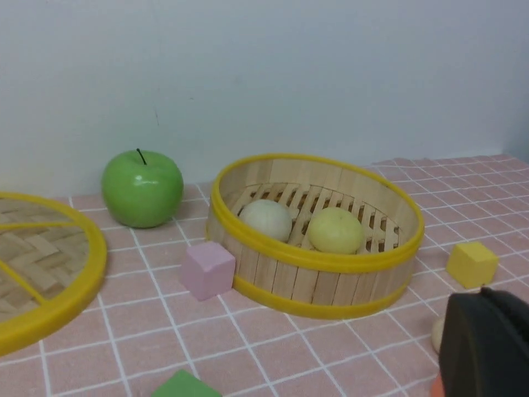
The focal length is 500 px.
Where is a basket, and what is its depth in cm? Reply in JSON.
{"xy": [316, 284], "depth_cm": 42.3}
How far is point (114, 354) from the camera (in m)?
0.358
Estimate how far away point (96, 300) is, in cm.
40.2
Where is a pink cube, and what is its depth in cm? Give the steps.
Position in the image: (208, 262)
Edge pixels: (179, 277), (235, 263)
Size in the image = sqrt((235 - 179)**2 + (277 - 263)**2) = 58 px
True size ~ 5.2 cm
Distance from the camera = focal length * true size / size in the image = 500 * 5.2 / 58 = 44.8 cm
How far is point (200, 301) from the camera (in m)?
0.429
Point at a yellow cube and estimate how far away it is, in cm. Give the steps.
Position in the image: (473, 262)
Edge pixels: (453, 248), (490, 281)
Size in the image = sqrt((490 - 453)**2 + (281 - 248)**2) = 50 px
True size ~ 5.0 cm
Distance from the camera = focal length * true size / size in the image = 500 * 5.0 / 50 = 50.0 cm
